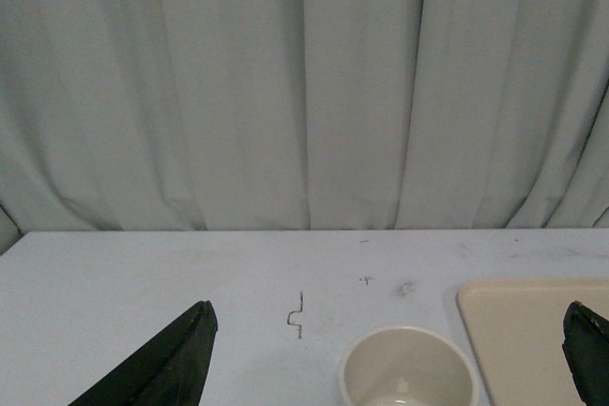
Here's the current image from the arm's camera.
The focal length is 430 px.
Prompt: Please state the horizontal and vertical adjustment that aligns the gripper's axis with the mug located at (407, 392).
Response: 4.9 centimeters to the right / 25.4 centimeters down.

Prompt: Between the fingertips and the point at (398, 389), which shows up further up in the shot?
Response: The fingertips.

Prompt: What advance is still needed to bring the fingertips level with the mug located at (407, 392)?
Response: Approximately 17.0 centimeters.

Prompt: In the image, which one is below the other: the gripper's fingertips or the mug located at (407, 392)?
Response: The mug located at (407, 392).

